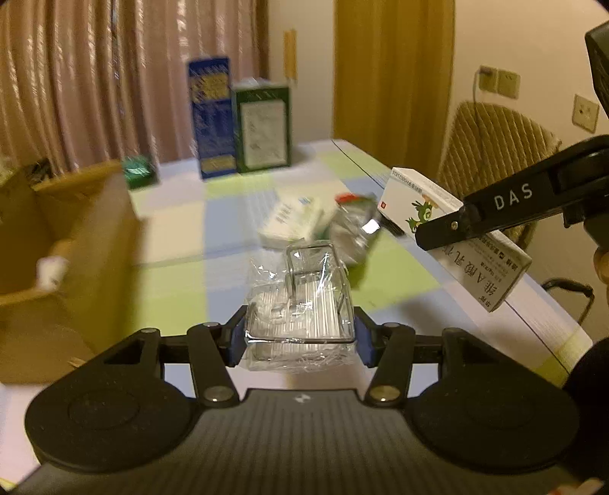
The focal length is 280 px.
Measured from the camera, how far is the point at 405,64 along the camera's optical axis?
0.764m

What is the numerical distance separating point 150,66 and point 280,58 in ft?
2.260

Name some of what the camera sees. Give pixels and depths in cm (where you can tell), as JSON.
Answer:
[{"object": "clear plastic-wrapped wire holder", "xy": [300, 305]}, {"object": "flat white carton", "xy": [291, 221], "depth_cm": 42.7}]

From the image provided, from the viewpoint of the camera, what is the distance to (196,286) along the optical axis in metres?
0.349

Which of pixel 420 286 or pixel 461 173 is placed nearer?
pixel 420 286

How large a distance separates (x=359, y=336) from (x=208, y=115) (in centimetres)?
56.5

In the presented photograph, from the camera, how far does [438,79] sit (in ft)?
2.726

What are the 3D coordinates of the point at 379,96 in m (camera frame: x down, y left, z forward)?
(-0.478, -0.249, 0.808)

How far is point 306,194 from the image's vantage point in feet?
1.817

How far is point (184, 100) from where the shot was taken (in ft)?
4.261

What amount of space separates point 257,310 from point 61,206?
50.0 cm

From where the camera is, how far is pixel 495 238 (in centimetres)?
13.8

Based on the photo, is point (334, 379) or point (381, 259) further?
point (381, 259)

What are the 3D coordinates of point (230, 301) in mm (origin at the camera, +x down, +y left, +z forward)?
(69, 87, 331)

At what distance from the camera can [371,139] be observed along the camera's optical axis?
2.914ft

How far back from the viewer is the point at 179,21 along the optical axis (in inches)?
40.14

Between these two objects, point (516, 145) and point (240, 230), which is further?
point (516, 145)

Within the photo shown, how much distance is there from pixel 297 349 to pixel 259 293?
3.8 cm
